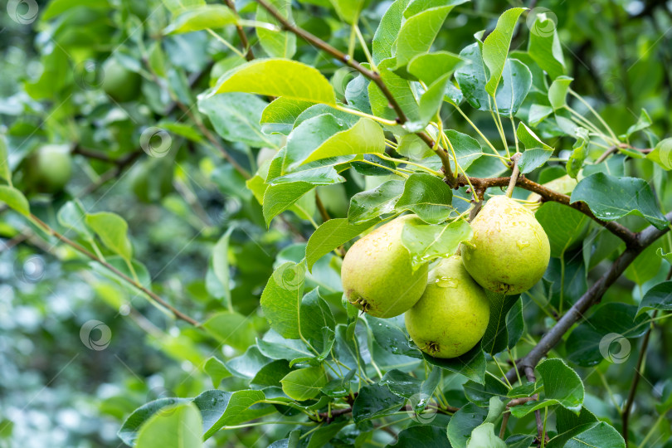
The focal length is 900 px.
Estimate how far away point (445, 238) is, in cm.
55.4
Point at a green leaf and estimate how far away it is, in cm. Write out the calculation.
Position in the image: (278, 80)
Edge pixels: (221, 75), (333, 89)
Size in the image = √((333 − 221)² + (89 − 75)²) = 113 px
Actual size ≈ 6.6 cm
Distance = focal length × actual size ÷ size in the image = 900 × 6.6 ÷ 113 = 52.6 cm
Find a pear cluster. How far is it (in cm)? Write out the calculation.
Position in the image: (450, 280)
Edge pixels: (351, 302), (548, 249)
Size in the image = √((548 − 351)² + (302 − 249)²) = 204 px
Actual size ≈ 13.5 cm
Distance = focal length × actual size ÷ size in the image = 900 × 13.5 ÷ 204 = 59.6 cm
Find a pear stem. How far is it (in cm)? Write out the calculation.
Position in the image: (513, 175)
Edge pixels: (509, 197), (518, 153)
Size in the image = √((518 − 509)² + (197 − 153)²) = 45 px
Actual size ≈ 3.1 cm
Distance = focal length × actual size ÷ size in the image = 900 × 3.1 ÷ 45 = 62.0 cm
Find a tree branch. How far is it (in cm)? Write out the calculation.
Position in the image: (553, 197)
Edge pixels: (460, 174), (635, 234)
Size in the image = √((635 − 460)² + (234 − 174)²) = 185 px
Actual size ≈ 13.6 cm
Distance = focal length × actual size ÷ size in the image = 900 × 13.6 ÷ 185 = 66.2 cm
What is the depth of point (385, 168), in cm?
62.7
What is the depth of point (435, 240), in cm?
55.4
